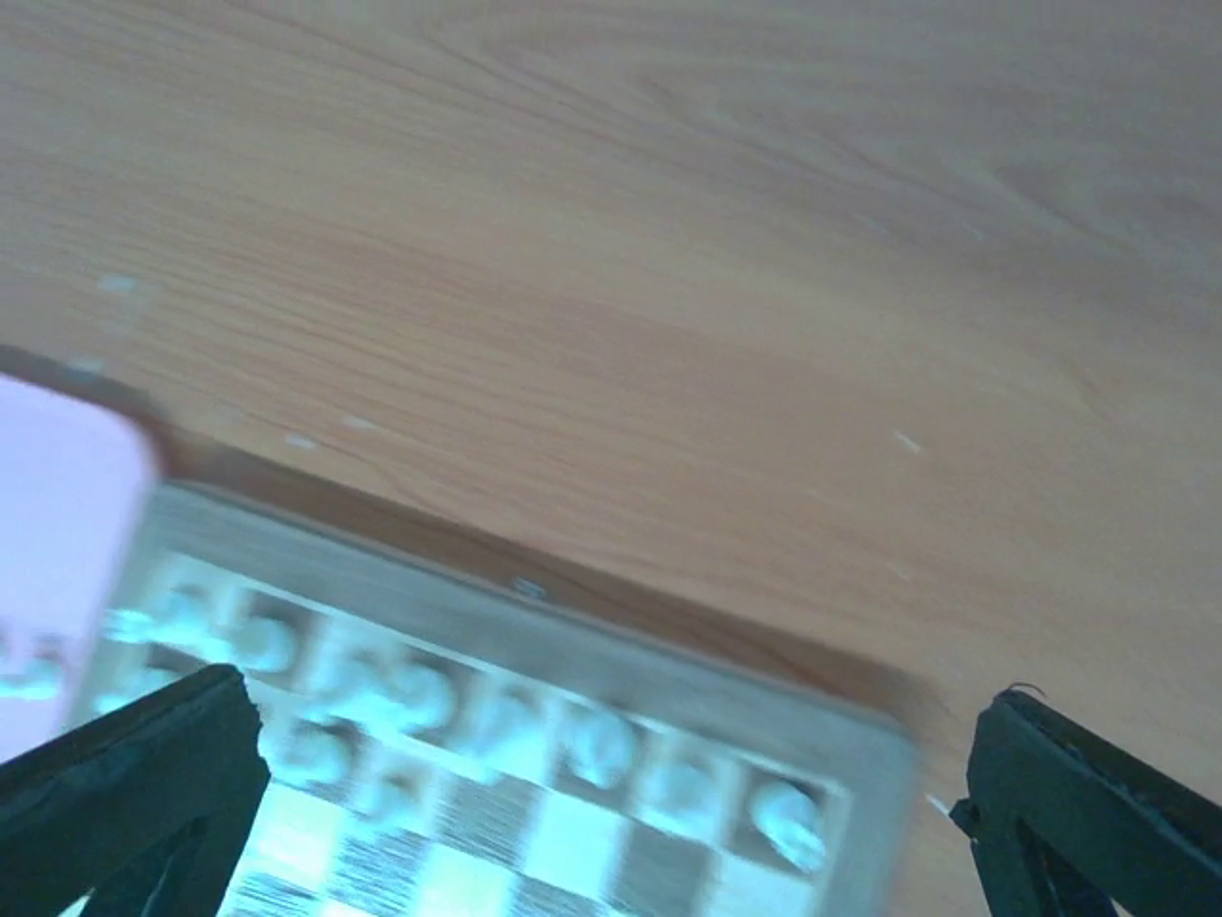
<question>What's the grasp width for the white pawn at pixel (787, 816), in cm?</question>
<answer>1.9</answer>
<question>What is the distance between the camera and the white pawn at pixel (787, 816), in cm?</question>
<answer>24.0</answer>
<question>Could you tell me how long the white pawn at pixel (787, 816) is in the real world, in cm?</question>
<answer>3.1</answer>
